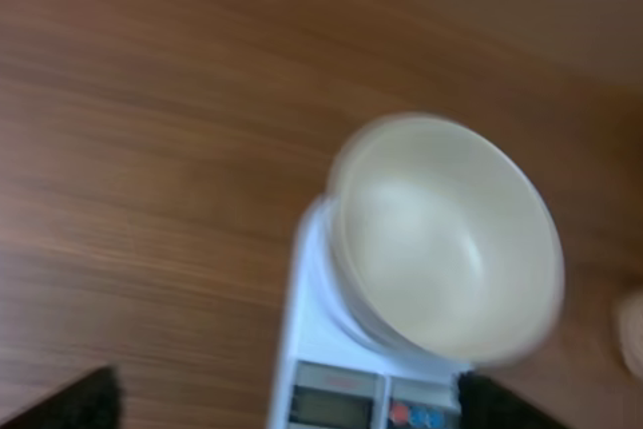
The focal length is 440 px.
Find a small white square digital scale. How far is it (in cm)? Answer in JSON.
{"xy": [365, 409], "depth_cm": 30.7}
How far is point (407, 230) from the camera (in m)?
0.34
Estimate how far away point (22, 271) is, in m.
0.29
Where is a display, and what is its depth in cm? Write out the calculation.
Position in the image: (322, 408)
Endpoints: (291, 403), (371, 415)
Size in pixels = √((371 - 291)² + (415 - 403)²) = 81 px
Actual size ≈ 5.9 cm
Depth = focal length × actual size / size in pixels = 440 × 5.9 / 81 = 32.0 cm
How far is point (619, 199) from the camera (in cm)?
49.9
